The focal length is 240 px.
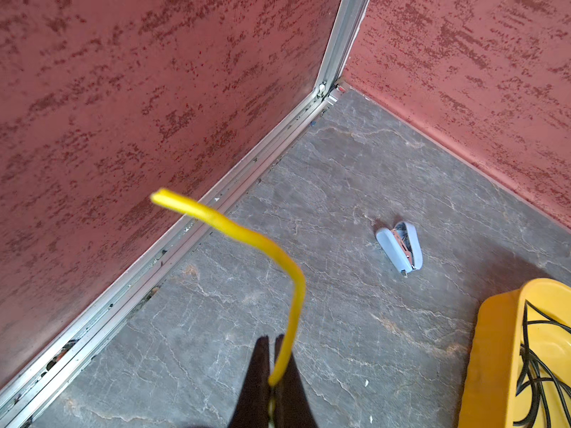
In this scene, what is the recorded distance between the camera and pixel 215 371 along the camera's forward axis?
0.801ft

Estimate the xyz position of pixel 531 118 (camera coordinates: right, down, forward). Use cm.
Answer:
(34.9, -12.7, 36.5)

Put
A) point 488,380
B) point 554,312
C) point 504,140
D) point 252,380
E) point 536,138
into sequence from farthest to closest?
1. point 504,140
2. point 536,138
3. point 554,312
4. point 488,380
5. point 252,380

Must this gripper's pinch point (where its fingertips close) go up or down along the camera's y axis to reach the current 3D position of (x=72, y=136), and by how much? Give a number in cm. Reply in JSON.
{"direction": "up", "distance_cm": 10.0}

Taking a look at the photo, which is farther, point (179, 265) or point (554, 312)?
point (554, 312)

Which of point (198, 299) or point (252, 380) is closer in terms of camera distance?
point (252, 380)

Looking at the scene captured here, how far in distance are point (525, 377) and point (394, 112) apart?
1.326ft

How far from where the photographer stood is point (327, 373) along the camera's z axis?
26.3cm

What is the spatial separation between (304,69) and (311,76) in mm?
50

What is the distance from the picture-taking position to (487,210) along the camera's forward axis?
39.4cm

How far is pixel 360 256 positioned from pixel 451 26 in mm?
326

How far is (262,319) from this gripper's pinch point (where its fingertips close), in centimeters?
18.9

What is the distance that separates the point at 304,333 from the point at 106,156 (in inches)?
9.95

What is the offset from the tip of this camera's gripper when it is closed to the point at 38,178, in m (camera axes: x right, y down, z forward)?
(-0.158, -0.073, 0.056)

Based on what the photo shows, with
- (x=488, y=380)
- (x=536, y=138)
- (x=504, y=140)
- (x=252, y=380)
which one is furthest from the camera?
(x=504, y=140)

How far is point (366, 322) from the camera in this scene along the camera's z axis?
0.292m

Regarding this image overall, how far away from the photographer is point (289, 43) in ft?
1.046

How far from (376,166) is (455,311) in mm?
211

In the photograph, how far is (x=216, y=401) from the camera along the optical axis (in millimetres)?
235

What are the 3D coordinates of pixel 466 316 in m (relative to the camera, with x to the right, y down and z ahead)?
(0.226, 0.120, 0.317)

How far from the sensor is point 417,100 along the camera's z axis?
43.9 cm

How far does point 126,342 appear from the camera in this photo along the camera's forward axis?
0.238m

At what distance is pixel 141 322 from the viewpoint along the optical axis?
248mm

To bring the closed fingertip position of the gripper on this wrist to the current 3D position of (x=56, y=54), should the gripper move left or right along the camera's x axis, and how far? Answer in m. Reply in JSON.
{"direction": "left", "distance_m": 0.118}

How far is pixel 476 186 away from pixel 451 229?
0.101m

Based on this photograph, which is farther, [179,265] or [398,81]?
[398,81]

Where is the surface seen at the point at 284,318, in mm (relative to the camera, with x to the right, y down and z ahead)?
(-3, 112, 277)
